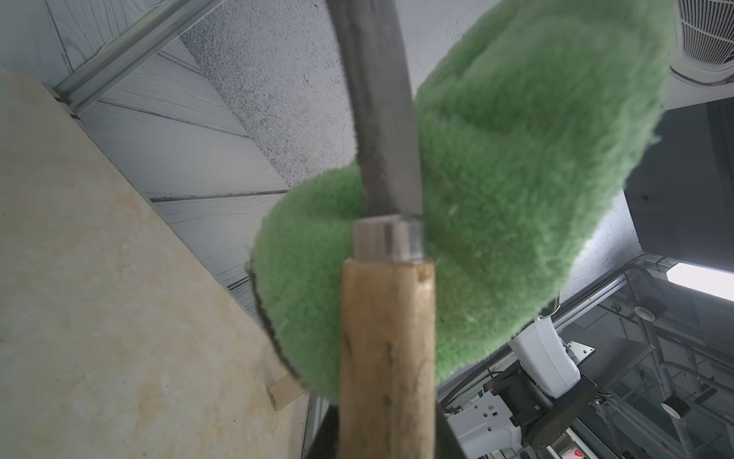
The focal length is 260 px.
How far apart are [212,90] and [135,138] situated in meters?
0.166

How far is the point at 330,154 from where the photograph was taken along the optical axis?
1.809 feet

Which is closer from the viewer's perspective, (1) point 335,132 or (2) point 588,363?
(1) point 335,132

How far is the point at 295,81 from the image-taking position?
512mm

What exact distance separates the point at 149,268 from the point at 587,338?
38.36 inches

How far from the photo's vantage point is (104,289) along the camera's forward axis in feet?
1.042

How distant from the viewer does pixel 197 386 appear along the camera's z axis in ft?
1.160

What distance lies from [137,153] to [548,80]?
666 millimetres

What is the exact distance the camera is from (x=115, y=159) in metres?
0.481

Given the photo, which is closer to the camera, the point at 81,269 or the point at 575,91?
the point at 575,91

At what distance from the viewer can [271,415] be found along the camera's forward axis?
17.48 inches

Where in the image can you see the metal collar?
[387, 241]

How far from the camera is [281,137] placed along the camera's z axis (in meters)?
0.532

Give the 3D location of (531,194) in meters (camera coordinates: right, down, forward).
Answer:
(0.036, -0.010, 0.059)

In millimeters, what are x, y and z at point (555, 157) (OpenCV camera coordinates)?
(40, -18, 57)

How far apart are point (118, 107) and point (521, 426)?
805 mm

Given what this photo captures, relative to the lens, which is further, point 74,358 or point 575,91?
point 74,358

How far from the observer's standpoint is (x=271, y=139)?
0.530 meters
